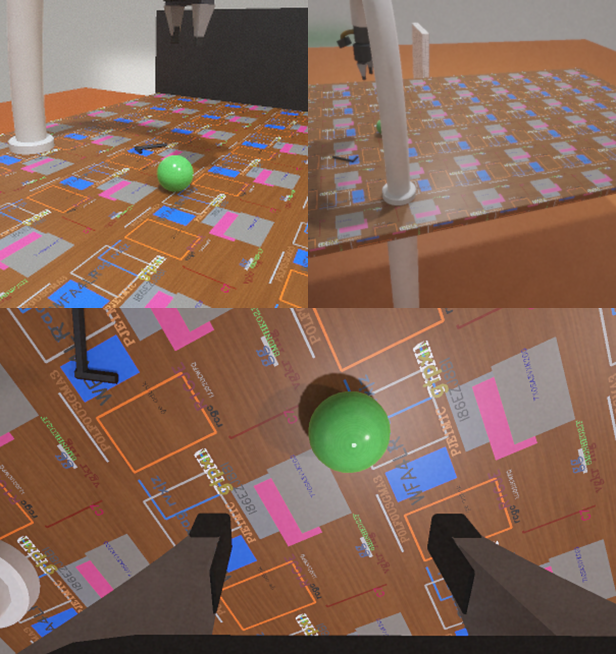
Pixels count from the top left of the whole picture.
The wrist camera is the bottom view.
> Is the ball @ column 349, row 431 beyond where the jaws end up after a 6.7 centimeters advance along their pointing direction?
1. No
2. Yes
2
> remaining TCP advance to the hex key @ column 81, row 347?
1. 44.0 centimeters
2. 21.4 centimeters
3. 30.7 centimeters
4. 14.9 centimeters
2
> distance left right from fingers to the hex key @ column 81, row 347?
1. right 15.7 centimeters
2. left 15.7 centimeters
2
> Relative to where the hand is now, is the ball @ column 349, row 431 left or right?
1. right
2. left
1
